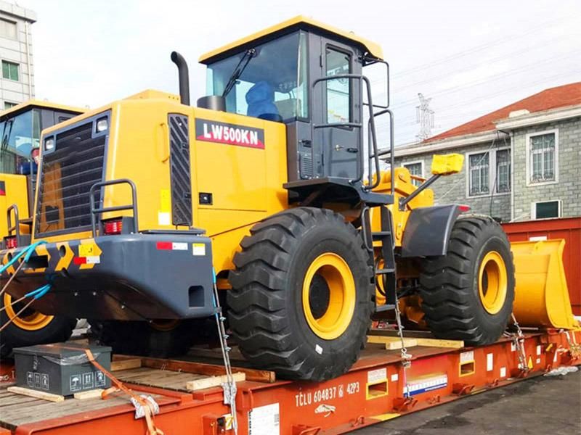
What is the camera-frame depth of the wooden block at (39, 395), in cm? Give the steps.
Opposite edges: (6, 388), (64, 400)
True size across the view ≈ 40.2 cm
Size in pixels = √((64 - 6)² + (400 - 388)²) = 59 px
Focal length ≈ 620 px
Distance = focal length · true size / size in pixels = 620 · 40.2 / 59 = 422.4 cm
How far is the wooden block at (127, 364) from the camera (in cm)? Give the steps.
Opposite edges: (110, 366), (141, 362)
True size across the view ≈ 27.2 cm
Size in pixels = √((141 - 110)² + (366 - 362)²) = 31 px
Distance = focal length · true size / size in pixels = 620 · 27.2 / 31 = 544.0 cm
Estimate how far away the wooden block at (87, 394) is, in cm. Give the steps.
Opposite edges: (73, 396), (102, 393)
True size across the view ≈ 19.4 cm
Size in pixels = √((102 - 73)² + (396 - 393)²) = 29 px
Distance = focal length · true size / size in pixels = 620 · 19.4 / 29 = 414.8 cm
